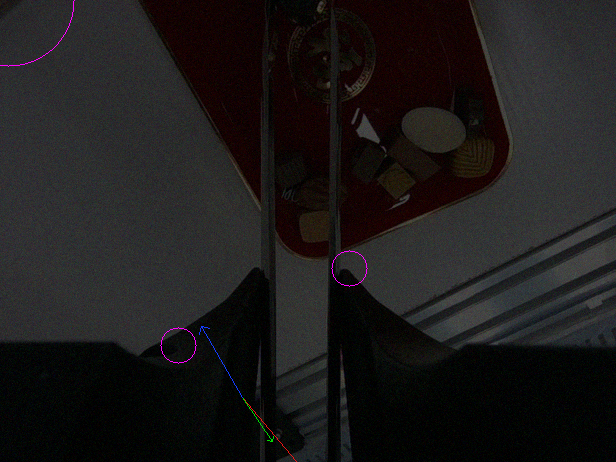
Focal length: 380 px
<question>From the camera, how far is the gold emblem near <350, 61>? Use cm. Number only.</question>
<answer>23.7</answer>
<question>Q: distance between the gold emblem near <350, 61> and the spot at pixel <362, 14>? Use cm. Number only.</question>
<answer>2.7</answer>
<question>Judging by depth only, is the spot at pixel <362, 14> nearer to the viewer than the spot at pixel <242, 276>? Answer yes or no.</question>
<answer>yes</answer>
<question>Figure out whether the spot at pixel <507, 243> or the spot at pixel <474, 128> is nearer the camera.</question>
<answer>spot at pixel <474, 128></answer>
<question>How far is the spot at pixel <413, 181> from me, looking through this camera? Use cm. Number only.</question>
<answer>25.4</answer>
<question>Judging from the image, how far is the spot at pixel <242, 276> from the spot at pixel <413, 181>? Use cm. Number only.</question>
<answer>15.1</answer>
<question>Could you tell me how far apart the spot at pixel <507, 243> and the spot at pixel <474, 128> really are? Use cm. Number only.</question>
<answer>10.4</answer>
